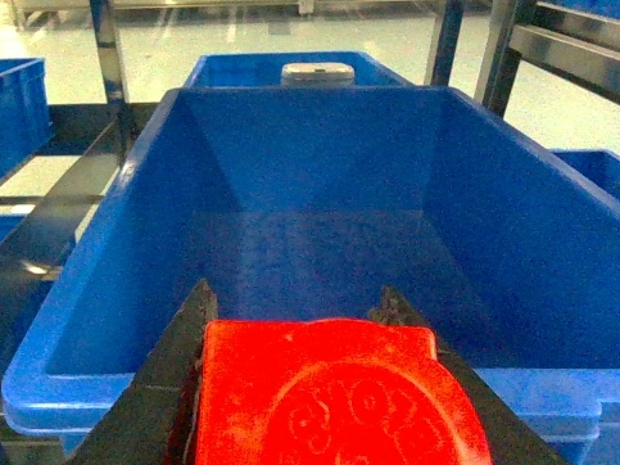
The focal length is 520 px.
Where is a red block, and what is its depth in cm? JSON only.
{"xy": [334, 402], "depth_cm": 6.1}
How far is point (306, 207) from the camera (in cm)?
68.4
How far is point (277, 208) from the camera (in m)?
0.69
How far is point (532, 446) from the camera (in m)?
0.06
